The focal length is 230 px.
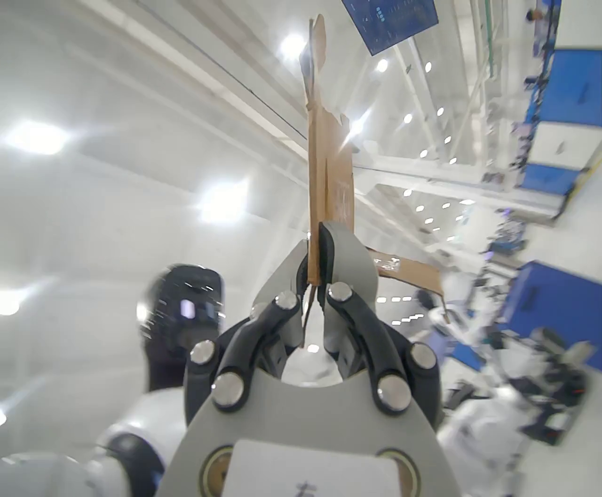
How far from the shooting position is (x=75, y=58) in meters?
2.502

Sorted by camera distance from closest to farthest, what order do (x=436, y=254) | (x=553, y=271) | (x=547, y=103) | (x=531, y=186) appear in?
(x=553, y=271), (x=547, y=103), (x=531, y=186), (x=436, y=254)

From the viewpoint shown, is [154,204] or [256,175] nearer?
[154,204]

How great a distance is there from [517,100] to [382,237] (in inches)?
185.21

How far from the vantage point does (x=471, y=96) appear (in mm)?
5080

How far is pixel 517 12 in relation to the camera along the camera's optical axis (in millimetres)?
3424

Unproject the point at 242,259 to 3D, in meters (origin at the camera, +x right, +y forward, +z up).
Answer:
(-1.421, 5.044, -0.483)

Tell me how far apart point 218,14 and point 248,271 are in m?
4.566

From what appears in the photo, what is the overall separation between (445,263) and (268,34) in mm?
7903

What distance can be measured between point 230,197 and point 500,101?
21.749 ft

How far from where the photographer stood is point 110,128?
117.18 inches

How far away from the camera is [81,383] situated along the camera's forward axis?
11.906ft

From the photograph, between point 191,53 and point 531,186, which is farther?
point 531,186

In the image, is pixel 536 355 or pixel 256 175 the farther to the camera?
pixel 256 175

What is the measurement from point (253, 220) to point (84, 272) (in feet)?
9.867

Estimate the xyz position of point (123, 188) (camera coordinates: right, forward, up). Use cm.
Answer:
(-281.0, 330.4, 74.8)

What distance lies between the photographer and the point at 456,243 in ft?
23.255

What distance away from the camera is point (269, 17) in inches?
132.69

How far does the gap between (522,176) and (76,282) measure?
9.072 m

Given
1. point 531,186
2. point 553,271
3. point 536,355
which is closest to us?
point 536,355

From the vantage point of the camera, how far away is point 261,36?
136.04 inches

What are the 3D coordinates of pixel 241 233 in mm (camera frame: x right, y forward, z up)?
(-1395, 4848, 83)

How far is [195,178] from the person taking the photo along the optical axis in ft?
12.889
